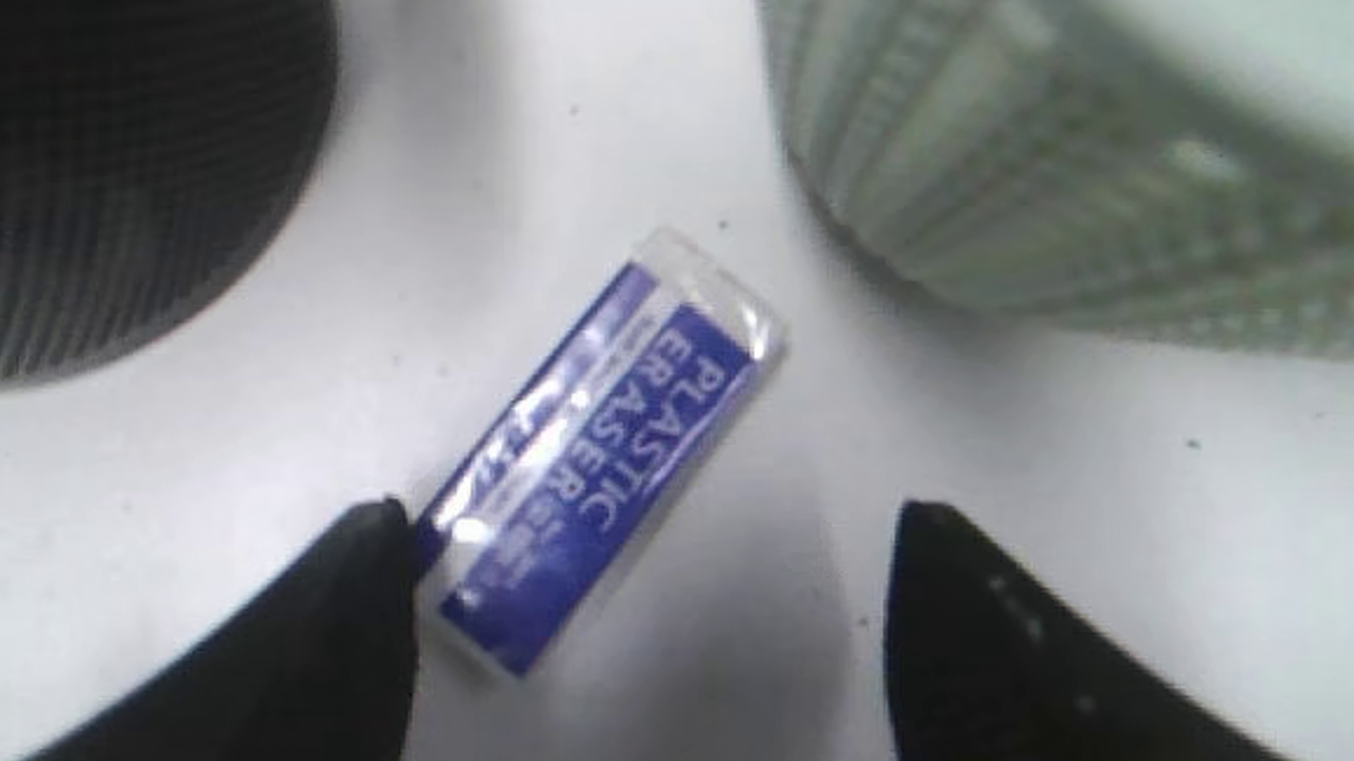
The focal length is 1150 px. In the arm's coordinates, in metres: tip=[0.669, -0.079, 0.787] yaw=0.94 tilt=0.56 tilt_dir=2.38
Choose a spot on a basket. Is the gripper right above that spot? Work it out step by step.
Basket: at (999, 108)
Going straight down, the gripper lands at: (633, 569)
Gap right in the image: about 0.014 m
Gap up in the image: about 0.030 m
Image right, in the arm's axes = (cos(yaw), sin(yaw)) = (cos(0.94), sin(0.94)) = (0.590, 0.808)
Image up, in the arm's axes = (-sin(yaw), cos(yaw)) = (-0.808, 0.590)
Move = gap right * image right + gap up * image up = 0.014 * (0.590, 0.808) + 0.030 * (-0.808, 0.590) = (-0.016, 0.029) m
Target = tip + move = (0.669, -0.079) + (-0.016, 0.029) = (0.653, -0.050) m
Distance to move = sqrt((-0.016)^2 + 0.029^2) = 0.033 m
Lined up (within 0.02 m)? 0.033 >= 0.02, so no
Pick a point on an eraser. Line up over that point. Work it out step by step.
Eraser: at (605, 446)
Going straight down, the gripper lands at: (633, 569)
Gap right in the image: about -0.004 m
Gap up in the image: about 0.013 m
Image right, in the arm's axes = (cos(yaw), sin(yaw)) = (cos(0.94), sin(0.94)) = (0.590, 0.808)
Image up, in the arm's axes = (-sin(yaw), cos(yaw)) = (-0.808, 0.590)
Move = gap right * image right + gap up * image up = -0.004 * (0.590, 0.808) + 0.013 * (-0.808, 0.590) = (-0.013, 0.004) m
Target = tip + move = (0.669, -0.079) + (-0.013, 0.004) = (0.656, -0.075) m
Distance to move = sqrt((-0.013)^2 + 0.004^2) = 0.014 m
Lined up before the move (within 0.02 m)? 0.014 < 0.02, so yes
